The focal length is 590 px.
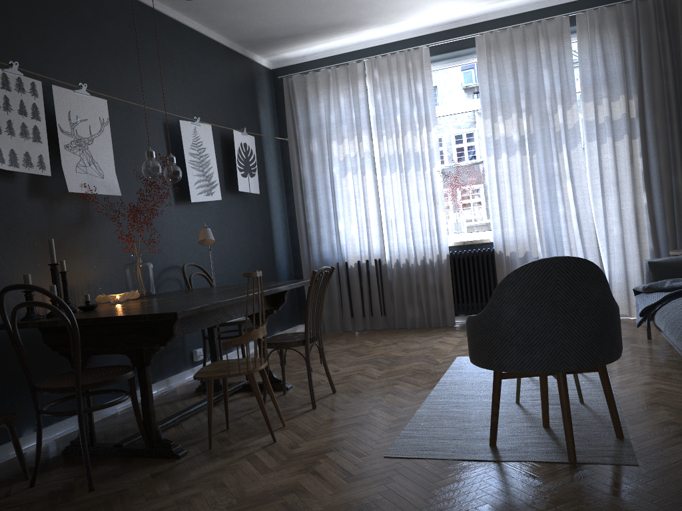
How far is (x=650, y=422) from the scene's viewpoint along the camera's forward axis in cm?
265

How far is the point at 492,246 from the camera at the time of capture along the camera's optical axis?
5873 millimetres

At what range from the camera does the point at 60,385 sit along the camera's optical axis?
8.67 feet

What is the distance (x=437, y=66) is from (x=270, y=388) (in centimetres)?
425

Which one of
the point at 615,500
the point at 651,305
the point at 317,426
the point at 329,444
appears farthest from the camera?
the point at 651,305

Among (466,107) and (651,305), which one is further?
(466,107)

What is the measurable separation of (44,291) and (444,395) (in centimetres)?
218

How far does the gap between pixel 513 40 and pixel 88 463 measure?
4963mm

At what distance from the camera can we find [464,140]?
6103 mm

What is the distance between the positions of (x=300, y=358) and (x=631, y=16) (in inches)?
163

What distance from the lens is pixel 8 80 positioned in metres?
3.24

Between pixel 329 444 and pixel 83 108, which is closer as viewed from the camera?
pixel 329 444

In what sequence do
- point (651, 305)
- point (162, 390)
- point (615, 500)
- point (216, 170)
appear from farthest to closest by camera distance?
1. point (216, 170)
2. point (162, 390)
3. point (651, 305)
4. point (615, 500)

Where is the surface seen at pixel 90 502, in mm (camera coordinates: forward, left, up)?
(2412, 1024, -972)

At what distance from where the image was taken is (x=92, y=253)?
12.6 feet

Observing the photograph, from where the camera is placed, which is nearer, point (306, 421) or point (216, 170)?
point (306, 421)

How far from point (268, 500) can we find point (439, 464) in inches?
27.8

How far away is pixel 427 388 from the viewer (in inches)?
143

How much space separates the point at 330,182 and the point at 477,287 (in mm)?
1888

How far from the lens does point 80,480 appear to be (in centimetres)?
268

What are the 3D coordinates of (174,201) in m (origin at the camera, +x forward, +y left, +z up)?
(4.70, 1.33, 0.50)

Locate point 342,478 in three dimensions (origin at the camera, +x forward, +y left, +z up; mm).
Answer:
(2392, -7, -864)

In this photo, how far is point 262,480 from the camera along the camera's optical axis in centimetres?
245
